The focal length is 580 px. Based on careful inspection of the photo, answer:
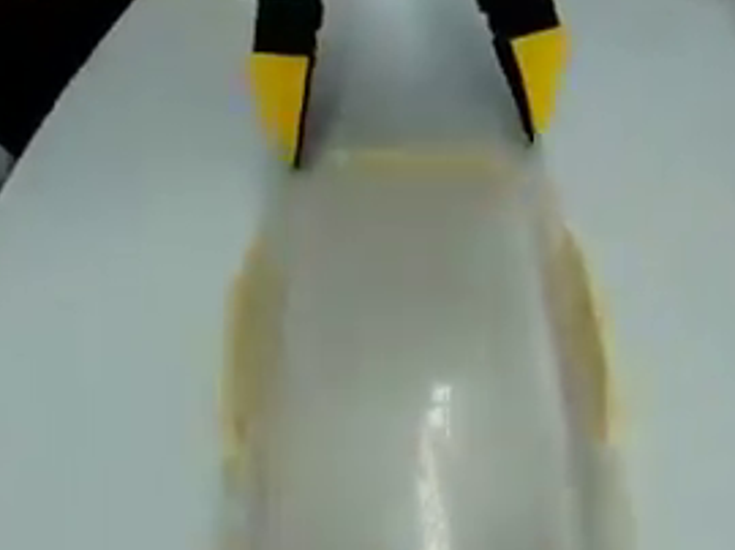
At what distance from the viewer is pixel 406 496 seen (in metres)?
0.147

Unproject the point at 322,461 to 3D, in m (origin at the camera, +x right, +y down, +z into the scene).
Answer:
(-0.013, 0.052, 0.156)

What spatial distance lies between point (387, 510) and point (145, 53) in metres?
0.330

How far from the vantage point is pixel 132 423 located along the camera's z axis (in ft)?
0.558

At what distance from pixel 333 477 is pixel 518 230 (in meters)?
0.113

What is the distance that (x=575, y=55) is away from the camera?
0.299m

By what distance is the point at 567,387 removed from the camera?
166 mm

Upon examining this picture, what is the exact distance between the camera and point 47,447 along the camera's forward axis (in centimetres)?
16.7

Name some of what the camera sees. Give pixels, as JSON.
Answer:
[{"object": "clear plastic food container", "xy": [420, 417]}]

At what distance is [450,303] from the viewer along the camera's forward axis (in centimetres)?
18.8

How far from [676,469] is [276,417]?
12.1cm

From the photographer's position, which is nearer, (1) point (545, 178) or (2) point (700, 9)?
(1) point (545, 178)

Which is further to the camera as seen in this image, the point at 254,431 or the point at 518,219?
the point at 518,219

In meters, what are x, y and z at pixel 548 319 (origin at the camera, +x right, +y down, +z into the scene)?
(0.059, 0.013, 0.182)

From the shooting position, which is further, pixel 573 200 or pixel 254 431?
pixel 573 200

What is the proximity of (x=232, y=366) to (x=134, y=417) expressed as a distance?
3.7 cm

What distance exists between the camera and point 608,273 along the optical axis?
0.194 meters

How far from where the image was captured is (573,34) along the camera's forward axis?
318 millimetres
